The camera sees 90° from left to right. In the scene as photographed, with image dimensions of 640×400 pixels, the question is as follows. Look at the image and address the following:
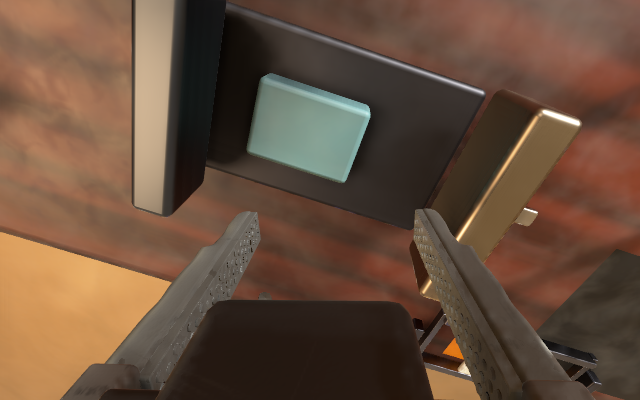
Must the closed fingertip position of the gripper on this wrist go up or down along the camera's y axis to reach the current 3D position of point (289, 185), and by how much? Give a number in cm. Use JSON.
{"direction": "up", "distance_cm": 2.5}

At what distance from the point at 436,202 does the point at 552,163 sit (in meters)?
0.078

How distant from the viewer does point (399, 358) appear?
3.8cm

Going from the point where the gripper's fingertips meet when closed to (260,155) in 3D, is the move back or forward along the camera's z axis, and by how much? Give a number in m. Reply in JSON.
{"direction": "forward", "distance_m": 0.058}

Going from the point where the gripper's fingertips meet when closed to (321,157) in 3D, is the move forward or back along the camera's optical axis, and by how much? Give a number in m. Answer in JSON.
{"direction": "forward", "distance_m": 0.054}

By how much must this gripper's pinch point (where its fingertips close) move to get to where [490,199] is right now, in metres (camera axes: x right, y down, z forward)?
(0.083, -0.013, 0.003)

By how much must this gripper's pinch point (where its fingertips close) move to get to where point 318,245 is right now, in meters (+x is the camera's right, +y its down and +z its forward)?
(-0.009, 0.028, 0.123)

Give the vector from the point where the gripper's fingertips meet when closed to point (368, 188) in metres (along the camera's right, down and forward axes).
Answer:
(0.030, -0.022, 0.083)

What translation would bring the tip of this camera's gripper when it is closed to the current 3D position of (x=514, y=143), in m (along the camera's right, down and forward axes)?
(0.088, -0.041, -0.010)

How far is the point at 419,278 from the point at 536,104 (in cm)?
12.2

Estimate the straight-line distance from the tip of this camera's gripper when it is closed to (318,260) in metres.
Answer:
0.138

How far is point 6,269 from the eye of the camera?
5.047 ft

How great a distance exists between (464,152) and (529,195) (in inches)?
2.02

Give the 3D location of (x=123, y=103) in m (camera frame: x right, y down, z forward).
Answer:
(-0.150, -0.074, 0.245)

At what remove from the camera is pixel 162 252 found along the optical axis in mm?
315

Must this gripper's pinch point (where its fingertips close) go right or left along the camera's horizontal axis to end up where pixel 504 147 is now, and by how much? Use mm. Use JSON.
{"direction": "right", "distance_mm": 87}

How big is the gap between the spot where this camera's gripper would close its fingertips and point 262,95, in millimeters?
99

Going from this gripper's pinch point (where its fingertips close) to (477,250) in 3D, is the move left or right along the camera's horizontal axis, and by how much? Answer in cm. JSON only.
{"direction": "right", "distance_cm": 8.4}

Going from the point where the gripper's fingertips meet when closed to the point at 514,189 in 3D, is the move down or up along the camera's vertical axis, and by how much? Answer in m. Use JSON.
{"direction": "up", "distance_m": 0.018}

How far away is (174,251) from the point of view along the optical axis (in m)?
0.313
